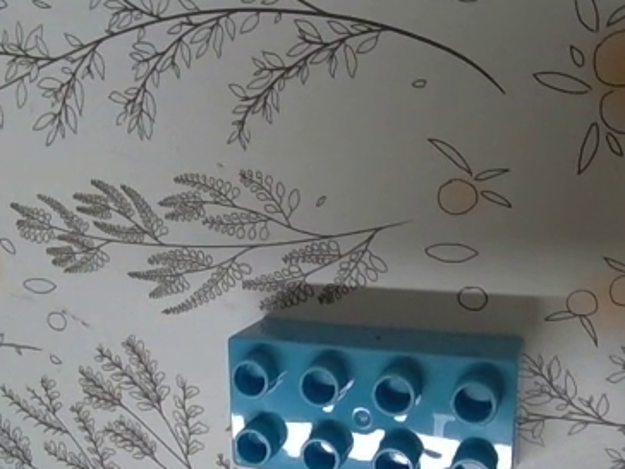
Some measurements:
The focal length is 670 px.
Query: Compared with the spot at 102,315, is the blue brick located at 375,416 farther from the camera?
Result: no
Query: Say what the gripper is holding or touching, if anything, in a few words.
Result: Nothing that can be seen
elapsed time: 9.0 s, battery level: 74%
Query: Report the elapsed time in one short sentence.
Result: The elapsed time is 9.0 s.
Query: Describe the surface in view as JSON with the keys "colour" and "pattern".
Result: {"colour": "off-white", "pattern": "leafy branches and small round fruit"}
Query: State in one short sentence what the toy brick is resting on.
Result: The toy brick is on a pale surface printed with a plant pattern.
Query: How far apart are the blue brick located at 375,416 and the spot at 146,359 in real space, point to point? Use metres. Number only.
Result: 0.072
